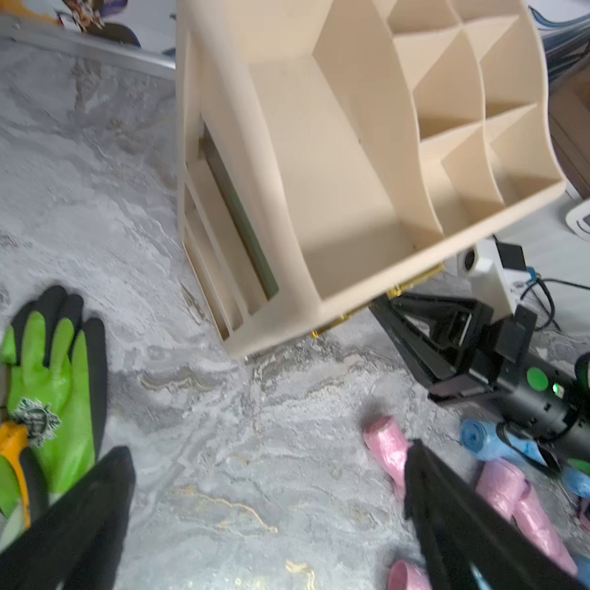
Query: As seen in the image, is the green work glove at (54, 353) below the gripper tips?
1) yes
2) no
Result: 2)
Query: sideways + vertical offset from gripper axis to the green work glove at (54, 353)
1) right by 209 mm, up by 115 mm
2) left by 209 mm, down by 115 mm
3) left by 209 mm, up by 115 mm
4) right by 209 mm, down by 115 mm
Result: 2)
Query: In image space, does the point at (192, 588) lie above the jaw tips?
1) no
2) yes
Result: 1)
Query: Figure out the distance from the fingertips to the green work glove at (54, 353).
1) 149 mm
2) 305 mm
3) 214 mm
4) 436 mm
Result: 2)
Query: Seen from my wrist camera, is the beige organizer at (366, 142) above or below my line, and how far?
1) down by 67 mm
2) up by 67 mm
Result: 2)
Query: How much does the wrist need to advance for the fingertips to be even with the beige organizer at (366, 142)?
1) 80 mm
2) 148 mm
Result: 2)
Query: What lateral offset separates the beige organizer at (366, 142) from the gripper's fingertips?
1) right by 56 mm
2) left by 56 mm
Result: 1)
